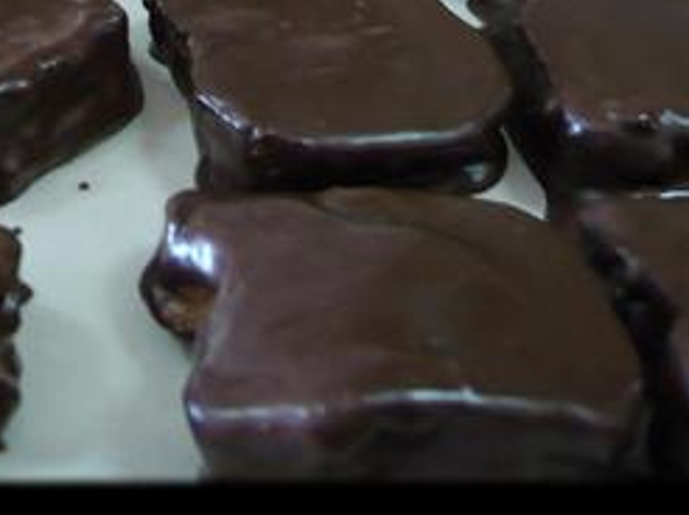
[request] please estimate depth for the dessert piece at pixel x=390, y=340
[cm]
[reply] I'd say 26.0 cm.
